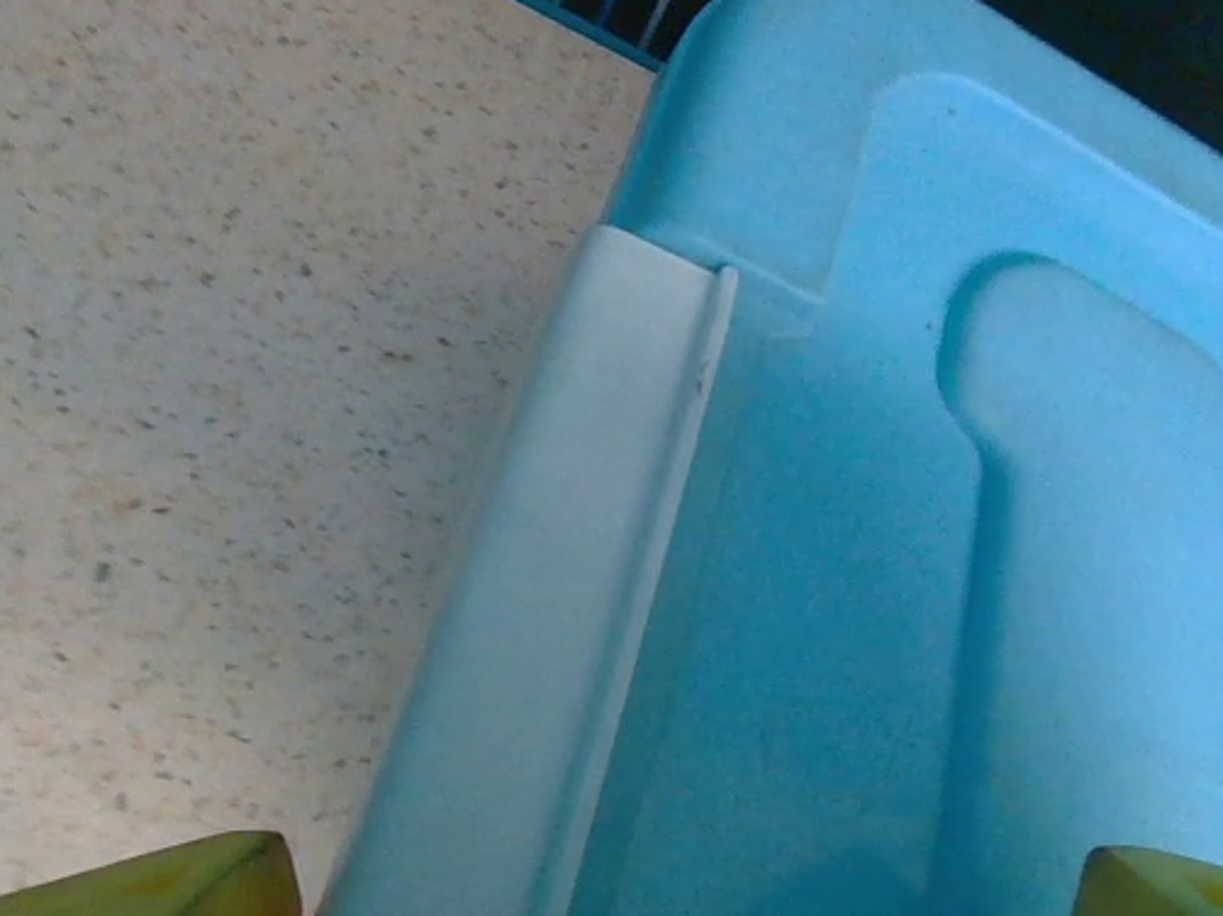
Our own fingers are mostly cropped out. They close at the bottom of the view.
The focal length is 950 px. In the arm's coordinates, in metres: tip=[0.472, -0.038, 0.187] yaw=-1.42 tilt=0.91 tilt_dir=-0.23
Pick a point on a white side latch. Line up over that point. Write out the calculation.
White side latch: at (578, 598)
Going straight down, the gripper lands at: (685, 895)
Error right in the picture ≈ -0.015 m
Error up in the picture ≈ 0.027 m
Picture right, in the arm's axes = (cos(yaw), sin(yaw)) = (cos(-1.42), sin(-1.42)) = (0.150, -0.989)
Picture up, in the arm's axes = (-sin(yaw), cos(yaw)) = (0.989, 0.150)
Move = error right * picture right + error up * picture up = -0.015 * (0.150, -0.989) + 0.027 * (0.989, 0.150) = (0.024, 0.019) m
New position = tip + move = (0.472, -0.038) + (0.024, 0.019) = (0.496, -0.019) m
Distance to move = sqrt(0.024^2 + 0.019^2) = 0.031 m
Lined up already (within 0.02 m)? 0.031 >= 0.02, so no
